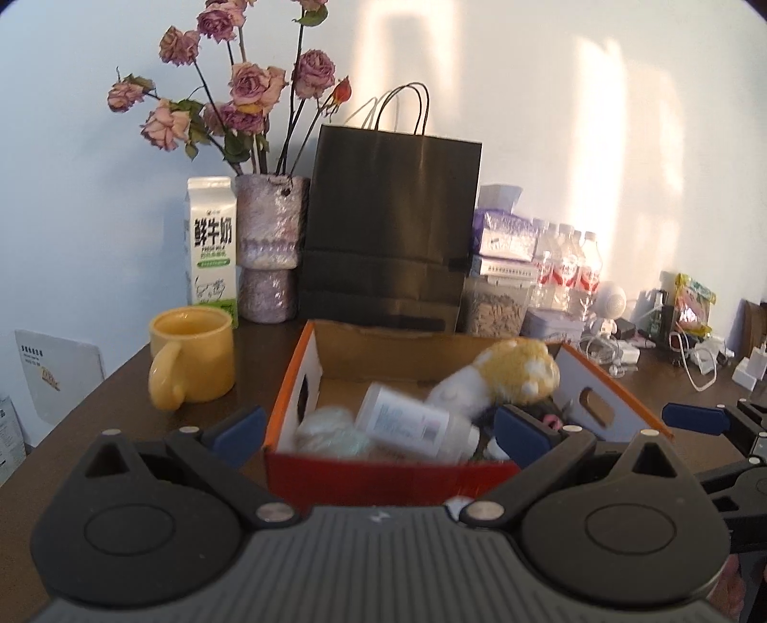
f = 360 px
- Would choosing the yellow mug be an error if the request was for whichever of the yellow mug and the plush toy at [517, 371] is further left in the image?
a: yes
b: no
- b
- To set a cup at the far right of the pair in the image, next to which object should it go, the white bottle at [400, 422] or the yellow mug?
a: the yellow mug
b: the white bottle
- b
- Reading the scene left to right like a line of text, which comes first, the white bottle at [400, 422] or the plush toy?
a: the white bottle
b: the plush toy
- a
